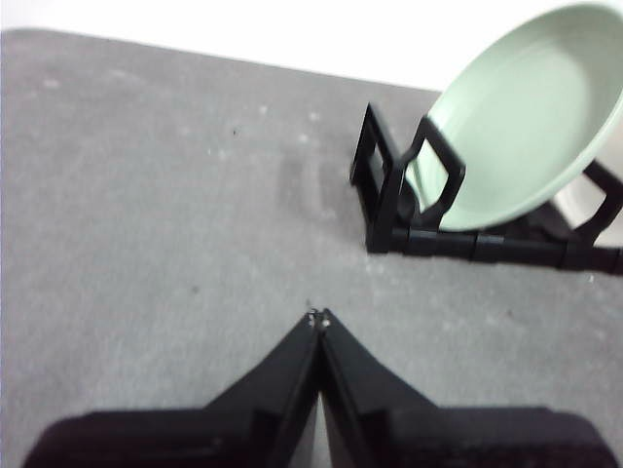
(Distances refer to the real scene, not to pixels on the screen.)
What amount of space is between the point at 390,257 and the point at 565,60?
0.207m

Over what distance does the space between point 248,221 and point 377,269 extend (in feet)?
0.357

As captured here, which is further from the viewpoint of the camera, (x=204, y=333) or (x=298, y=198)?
(x=298, y=198)

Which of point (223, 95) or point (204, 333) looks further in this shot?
point (223, 95)

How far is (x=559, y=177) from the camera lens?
0.906 ft

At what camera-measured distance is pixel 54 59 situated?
0.563 m

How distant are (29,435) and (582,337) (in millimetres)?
328

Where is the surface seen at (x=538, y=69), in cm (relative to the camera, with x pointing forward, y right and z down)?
(36.8, 18.2, -13.7)

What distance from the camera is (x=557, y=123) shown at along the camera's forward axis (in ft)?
1.075

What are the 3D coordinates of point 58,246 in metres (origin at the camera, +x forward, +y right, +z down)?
(0.295, -0.172, 0.008)

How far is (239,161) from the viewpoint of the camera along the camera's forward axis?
0.431 metres

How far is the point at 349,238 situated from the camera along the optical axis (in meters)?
0.359

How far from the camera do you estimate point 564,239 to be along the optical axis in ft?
1.215

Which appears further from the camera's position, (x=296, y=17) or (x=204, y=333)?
(x=296, y=17)

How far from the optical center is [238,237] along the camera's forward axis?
335mm

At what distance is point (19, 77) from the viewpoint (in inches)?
19.75

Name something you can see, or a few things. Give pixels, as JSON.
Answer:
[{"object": "rack", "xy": [399, 190]}]

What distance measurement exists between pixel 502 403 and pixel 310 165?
0.929 ft
